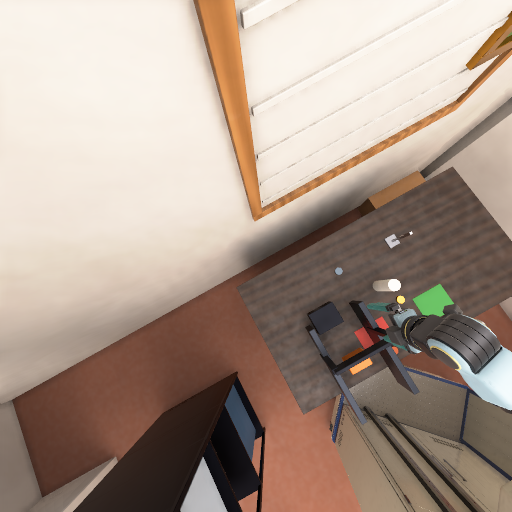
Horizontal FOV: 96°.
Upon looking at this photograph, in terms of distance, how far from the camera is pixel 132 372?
1.818 m

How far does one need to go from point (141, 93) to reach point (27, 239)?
0.311 m

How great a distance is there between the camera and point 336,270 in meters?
0.886

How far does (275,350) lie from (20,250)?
2.508ft

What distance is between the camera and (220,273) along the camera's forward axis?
149.0 cm

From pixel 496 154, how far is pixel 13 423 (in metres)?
3.727

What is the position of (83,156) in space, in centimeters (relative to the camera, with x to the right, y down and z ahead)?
(-22.2, -12.8, 29.5)

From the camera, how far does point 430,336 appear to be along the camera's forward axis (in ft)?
1.239

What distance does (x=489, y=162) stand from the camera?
1295 millimetres

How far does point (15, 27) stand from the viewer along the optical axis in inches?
6.88

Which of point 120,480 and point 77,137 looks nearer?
point 77,137

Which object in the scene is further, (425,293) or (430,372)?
(430,372)

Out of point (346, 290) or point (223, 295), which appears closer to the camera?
point (346, 290)

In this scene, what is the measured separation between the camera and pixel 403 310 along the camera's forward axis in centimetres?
50.0

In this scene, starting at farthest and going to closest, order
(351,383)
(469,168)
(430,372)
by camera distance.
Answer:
(430,372)
(469,168)
(351,383)

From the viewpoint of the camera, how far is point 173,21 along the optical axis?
219mm

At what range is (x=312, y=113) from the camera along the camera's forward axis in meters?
0.456

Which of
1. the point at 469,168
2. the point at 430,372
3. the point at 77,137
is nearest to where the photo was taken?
the point at 77,137

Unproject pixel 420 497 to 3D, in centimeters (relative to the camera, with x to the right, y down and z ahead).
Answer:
(60.1, 88.2, 84.0)

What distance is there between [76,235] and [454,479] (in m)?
1.694

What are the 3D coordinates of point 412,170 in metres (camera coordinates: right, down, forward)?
(1.120, -0.612, 1.645)

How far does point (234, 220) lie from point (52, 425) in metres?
2.339

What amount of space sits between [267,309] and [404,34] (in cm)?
79.7
